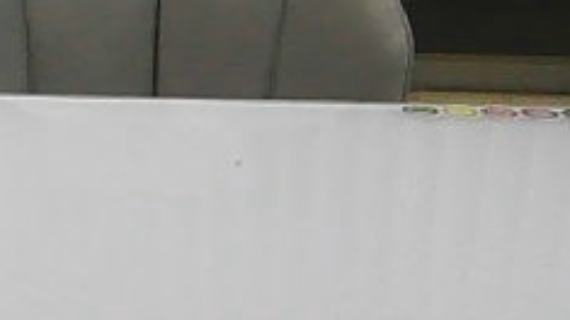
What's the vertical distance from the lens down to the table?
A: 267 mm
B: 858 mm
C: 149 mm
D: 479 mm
A
